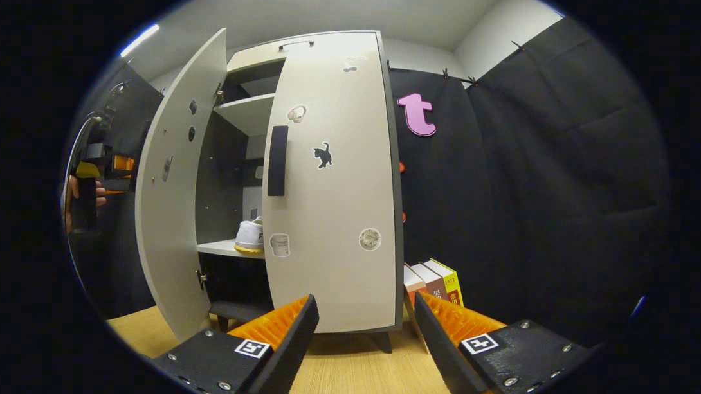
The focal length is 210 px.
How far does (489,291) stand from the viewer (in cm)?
75.4

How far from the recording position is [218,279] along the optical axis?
19.08 inches

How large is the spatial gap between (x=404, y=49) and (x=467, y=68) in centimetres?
72.8

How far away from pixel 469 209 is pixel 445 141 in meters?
0.399

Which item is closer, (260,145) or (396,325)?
(396,325)

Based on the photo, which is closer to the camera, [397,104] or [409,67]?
[397,104]

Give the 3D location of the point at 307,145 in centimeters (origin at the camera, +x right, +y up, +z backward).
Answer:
(-9.0, 12.0, -40.6)

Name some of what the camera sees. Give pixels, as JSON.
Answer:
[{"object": "wood floor", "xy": [348, 381]}]

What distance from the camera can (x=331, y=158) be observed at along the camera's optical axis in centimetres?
40.6

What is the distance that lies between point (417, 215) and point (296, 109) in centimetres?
67.6

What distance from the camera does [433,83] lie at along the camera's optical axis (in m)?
0.976

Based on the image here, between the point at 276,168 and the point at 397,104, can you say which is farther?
the point at 397,104

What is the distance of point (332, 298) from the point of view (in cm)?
37.6

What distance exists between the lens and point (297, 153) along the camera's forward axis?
40.3cm

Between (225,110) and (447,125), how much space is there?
39.25 inches

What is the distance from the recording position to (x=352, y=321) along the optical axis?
0.371 metres

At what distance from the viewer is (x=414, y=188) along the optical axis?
0.867 metres

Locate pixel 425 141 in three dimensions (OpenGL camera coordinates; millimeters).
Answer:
(355, 302, -900)
